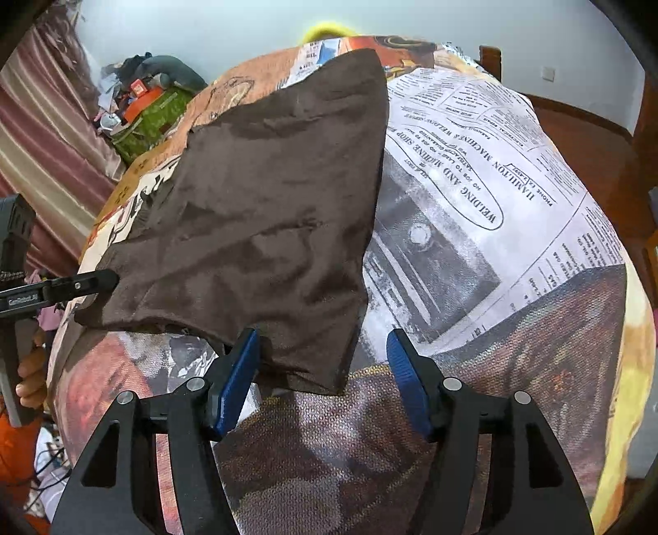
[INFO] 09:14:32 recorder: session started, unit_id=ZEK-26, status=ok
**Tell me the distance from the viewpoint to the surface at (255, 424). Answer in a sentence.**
It's about 10.6 cm away.

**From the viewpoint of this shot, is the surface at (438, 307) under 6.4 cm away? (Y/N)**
N

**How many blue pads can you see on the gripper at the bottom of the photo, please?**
Two

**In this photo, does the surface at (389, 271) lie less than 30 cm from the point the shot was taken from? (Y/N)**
Y

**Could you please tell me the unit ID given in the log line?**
ZEK-26

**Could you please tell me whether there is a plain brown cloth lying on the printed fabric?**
Yes, there is.

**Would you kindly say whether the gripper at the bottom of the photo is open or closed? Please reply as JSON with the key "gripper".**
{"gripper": "open"}

